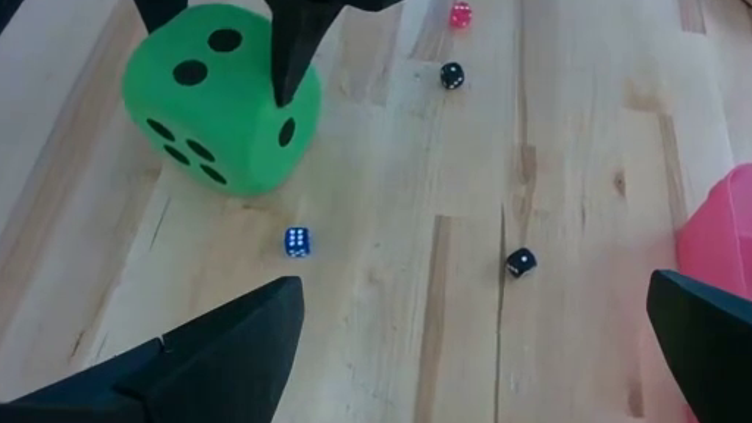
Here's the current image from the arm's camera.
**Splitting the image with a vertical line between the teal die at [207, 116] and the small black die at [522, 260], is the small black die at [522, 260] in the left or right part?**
right

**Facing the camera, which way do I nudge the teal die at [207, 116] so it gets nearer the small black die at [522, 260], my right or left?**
left

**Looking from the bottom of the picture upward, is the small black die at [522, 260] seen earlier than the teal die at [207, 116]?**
yes

